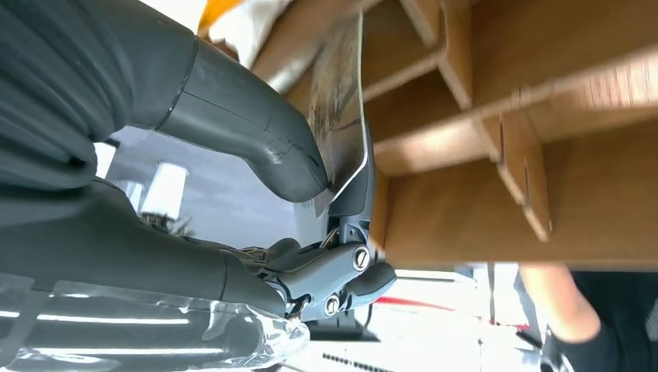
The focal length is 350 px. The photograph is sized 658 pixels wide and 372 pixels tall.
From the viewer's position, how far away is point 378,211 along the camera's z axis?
25.5 cm

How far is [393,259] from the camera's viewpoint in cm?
24.6

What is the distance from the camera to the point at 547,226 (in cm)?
18.0

